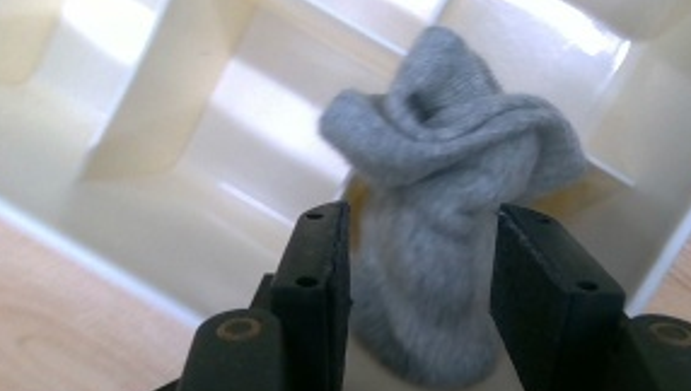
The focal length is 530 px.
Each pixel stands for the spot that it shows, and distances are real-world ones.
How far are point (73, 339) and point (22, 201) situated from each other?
0.335ft

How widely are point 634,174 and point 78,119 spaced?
0.537ft

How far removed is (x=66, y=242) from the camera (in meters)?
0.101

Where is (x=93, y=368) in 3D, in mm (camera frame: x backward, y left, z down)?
(-188, 90, 62)

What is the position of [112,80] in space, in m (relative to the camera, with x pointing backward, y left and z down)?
(-0.178, 0.076, -0.037)

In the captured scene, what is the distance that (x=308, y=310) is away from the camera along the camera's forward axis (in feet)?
0.239

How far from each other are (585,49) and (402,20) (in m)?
0.057

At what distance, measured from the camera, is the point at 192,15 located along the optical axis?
14.1cm

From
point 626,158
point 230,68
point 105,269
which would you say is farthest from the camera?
point 230,68

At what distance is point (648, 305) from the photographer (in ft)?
0.527

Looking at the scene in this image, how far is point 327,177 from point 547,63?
0.077 m

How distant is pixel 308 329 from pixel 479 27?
12.3 cm

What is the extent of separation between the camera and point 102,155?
13.5 centimetres

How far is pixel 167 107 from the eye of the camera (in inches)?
6.02

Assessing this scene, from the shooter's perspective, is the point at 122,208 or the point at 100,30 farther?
the point at 100,30

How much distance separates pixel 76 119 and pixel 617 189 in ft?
0.528

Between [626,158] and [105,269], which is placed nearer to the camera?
[105,269]

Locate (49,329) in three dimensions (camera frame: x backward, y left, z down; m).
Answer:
(-0.190, 0.105, 0.048)

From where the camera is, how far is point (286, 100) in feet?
0.562

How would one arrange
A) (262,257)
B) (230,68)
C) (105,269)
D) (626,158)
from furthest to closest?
(230,68), (262,257), (626,158), (105,269)

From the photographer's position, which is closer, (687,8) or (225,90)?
(687,8)

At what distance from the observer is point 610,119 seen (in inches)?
6.11

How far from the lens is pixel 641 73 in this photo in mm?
150
